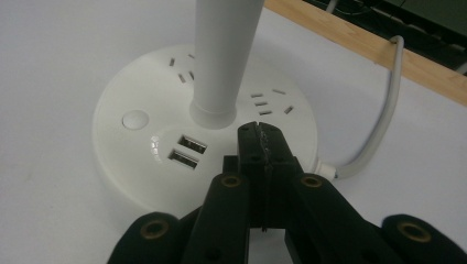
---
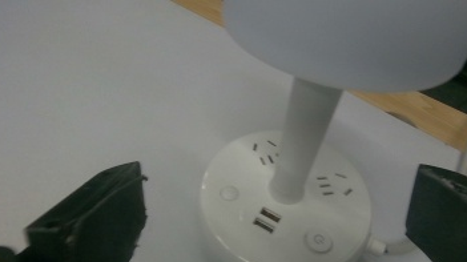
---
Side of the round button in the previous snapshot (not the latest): left.
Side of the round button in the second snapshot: right.
